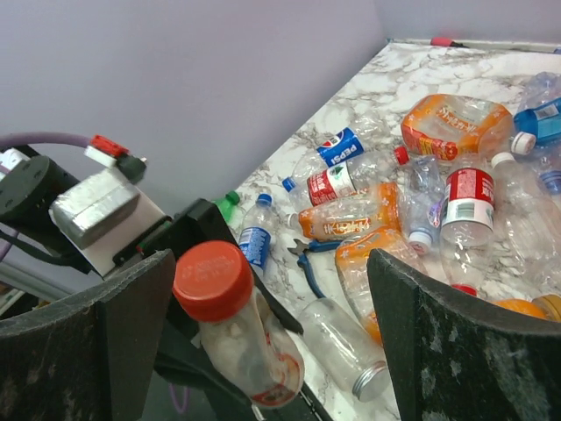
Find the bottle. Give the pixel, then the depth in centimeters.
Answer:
(238, 338), 18.5 centimeters

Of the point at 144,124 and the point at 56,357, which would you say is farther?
the point at 144,124

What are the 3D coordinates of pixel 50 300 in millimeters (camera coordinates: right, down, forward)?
(-501, 188, 731)

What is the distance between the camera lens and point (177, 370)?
25.1 cm

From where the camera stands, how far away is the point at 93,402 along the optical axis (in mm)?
87

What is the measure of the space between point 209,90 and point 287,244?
1.279 feet

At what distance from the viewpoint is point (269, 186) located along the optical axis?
2.591ft

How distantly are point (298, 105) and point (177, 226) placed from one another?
72.1 centimetres

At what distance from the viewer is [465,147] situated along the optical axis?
523mm

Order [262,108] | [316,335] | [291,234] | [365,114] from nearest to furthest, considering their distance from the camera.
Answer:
[316,335] → [291,234] → [365,114] → [262,108]

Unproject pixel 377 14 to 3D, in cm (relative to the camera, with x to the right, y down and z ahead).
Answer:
(25.1, -52.9, 90.7)

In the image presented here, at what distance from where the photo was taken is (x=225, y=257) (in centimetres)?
17.5

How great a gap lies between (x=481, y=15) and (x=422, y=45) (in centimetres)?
14.8

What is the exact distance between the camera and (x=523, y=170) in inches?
19.01

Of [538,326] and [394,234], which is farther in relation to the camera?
[394,234]

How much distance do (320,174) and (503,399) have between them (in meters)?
0.593

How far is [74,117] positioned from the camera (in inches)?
25.57

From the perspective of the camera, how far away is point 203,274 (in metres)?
0.171
